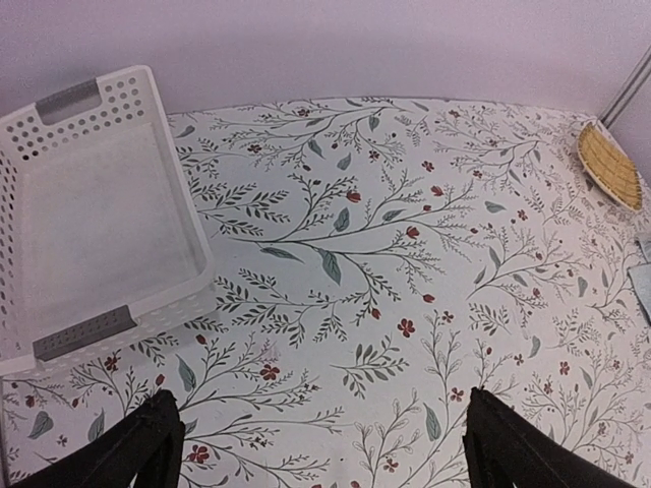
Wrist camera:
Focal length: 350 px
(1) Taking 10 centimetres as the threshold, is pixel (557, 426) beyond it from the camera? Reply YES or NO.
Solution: YES
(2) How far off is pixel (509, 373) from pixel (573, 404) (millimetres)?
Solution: 99 millimetres
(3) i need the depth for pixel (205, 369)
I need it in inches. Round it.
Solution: 10 inches
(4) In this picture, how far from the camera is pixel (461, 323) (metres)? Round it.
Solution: 0.31 metres
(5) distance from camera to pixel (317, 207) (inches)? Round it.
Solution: 14 inches
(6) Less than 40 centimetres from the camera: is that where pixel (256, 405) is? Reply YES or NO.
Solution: YES
